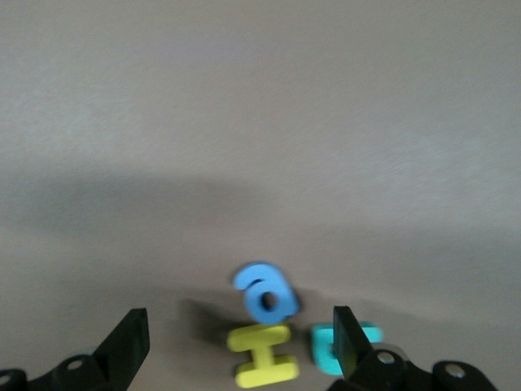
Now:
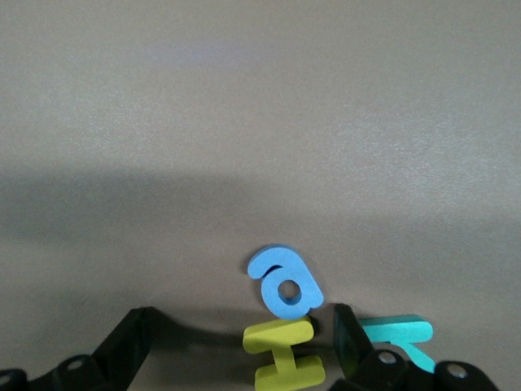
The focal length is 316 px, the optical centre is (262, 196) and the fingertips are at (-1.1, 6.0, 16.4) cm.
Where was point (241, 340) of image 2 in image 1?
[227, 340]
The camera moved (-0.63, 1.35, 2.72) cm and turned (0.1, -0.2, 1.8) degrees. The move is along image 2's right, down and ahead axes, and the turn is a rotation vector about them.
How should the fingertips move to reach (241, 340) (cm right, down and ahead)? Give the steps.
In image 1: (227, 340)
Lens distortion: small
With the camera's turn undone = (227, 340) rotated by (-0.1, 0.2, -1.8) degrees = (233, 342)
Shift in x = 233 − 241 = -8 px, too small to triangulate
Depth ≈ 14.8 cm
Right of the camera = (x − centre x) × depth / focal length = (241 − 262) × 14.8 / 316 = -1.0 cm
Down from the camera = (y − centre y) × depth / focal length = (340 − 196) × 14.8 / 316 = 6.7 cm
From the fingertips = (right, down, depth) − fingertips = (-1.0, 6.7, 14.8) − (-1.1, 6.0, 16.4) = (0.1, 0.7, -1.6) cm
If I closed now, would that point be between the fingertips? yes
